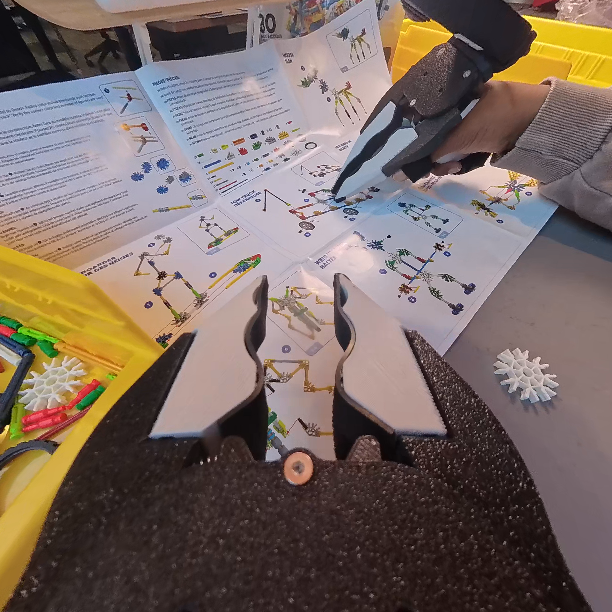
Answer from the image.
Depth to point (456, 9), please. 17.4 centimeters
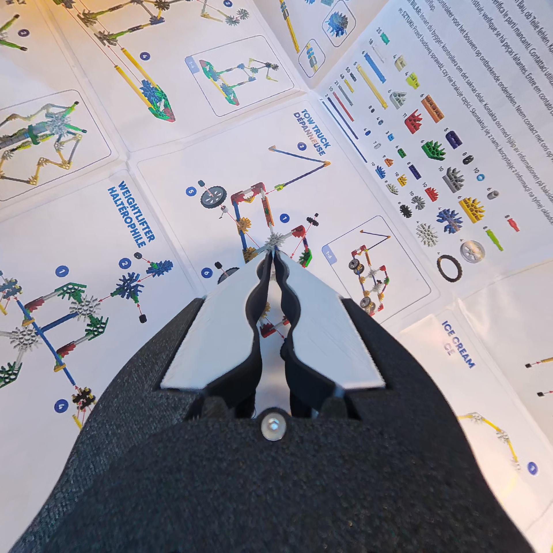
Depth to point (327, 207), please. 16.6 centimeters
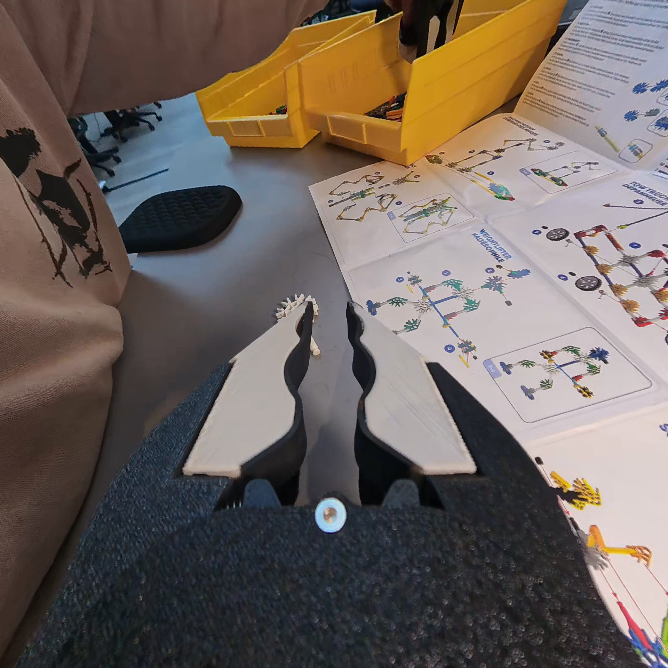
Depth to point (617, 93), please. 27.8 centimeters
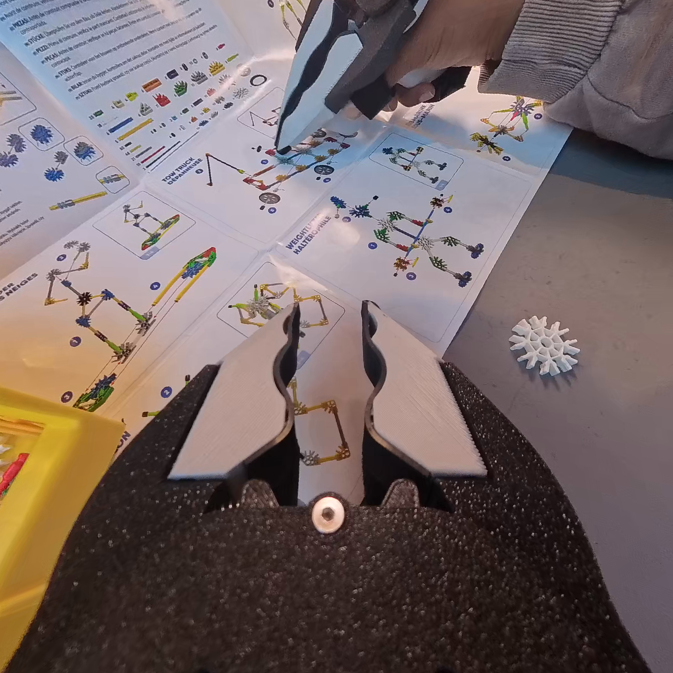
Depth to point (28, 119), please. 20.6 centimeters
